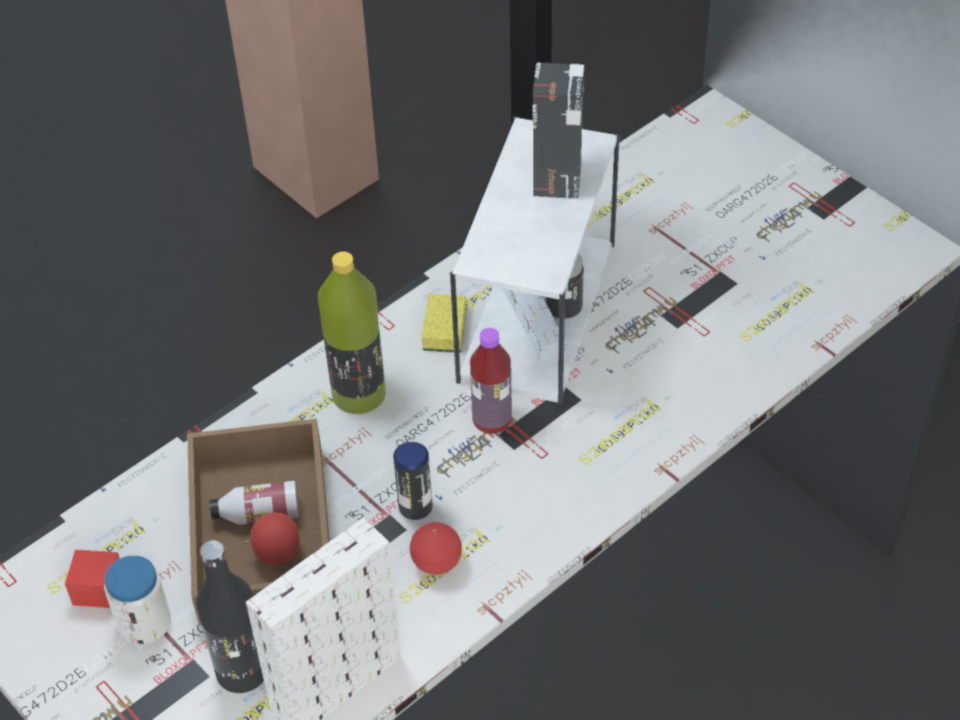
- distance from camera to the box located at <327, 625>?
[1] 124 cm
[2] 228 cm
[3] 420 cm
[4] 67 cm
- 2
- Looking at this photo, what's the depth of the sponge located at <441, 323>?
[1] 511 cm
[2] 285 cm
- 2
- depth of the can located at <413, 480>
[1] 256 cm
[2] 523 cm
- 1
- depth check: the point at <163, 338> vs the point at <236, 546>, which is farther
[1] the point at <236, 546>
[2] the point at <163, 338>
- 2
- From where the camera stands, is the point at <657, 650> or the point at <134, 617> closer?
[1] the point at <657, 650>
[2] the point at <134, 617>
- 2
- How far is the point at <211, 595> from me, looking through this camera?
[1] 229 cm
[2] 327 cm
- 1
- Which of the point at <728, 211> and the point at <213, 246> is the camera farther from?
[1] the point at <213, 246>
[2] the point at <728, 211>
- 1
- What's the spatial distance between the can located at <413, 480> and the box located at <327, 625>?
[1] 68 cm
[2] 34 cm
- 2
